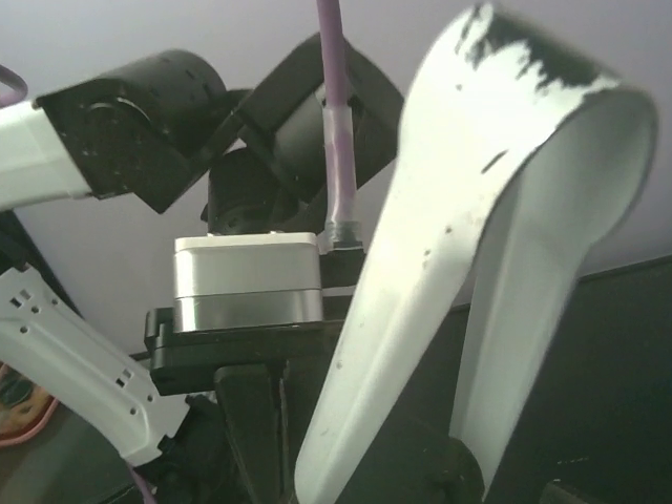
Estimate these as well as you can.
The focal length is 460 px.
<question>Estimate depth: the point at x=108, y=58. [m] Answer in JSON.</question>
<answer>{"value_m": 0.542}</answer>
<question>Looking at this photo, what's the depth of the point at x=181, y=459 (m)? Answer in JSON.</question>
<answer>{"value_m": 0.396}</answer>
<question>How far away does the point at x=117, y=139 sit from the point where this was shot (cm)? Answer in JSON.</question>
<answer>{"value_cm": 21.5}</answer>
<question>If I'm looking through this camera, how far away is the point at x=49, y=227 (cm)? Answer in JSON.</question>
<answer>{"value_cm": 63.9}</answer>
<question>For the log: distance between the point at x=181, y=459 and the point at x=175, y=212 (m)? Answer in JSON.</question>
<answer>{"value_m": 0.355}</answer>
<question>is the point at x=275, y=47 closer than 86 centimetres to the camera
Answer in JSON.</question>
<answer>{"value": true}</answer>
